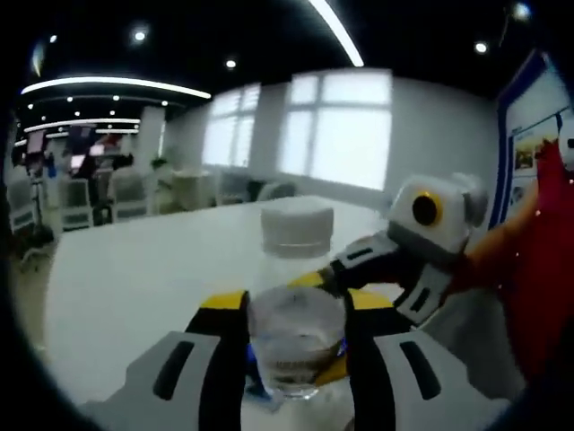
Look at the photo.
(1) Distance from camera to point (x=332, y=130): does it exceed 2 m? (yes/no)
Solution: yes
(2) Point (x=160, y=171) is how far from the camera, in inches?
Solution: 103.2 in
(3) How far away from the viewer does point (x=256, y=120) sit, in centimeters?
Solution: 317.0 cm
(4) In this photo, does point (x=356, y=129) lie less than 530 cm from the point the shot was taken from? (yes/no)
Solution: yes
